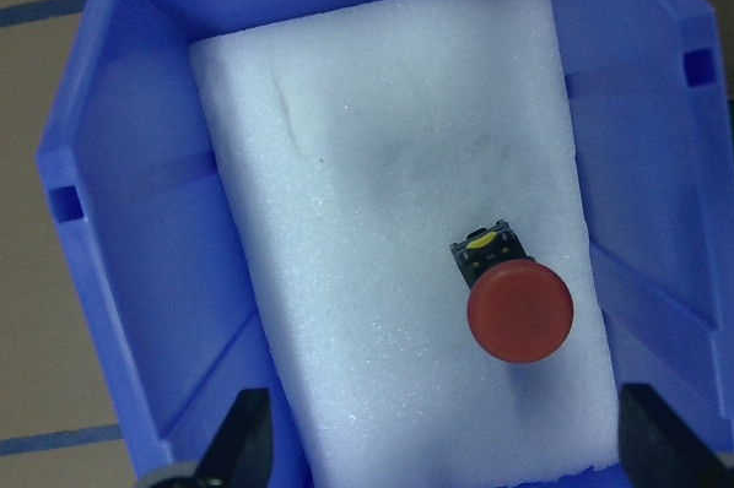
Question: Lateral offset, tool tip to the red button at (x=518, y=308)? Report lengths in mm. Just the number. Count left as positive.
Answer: -31

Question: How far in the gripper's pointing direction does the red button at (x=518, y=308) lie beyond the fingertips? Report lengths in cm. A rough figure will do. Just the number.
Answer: 4

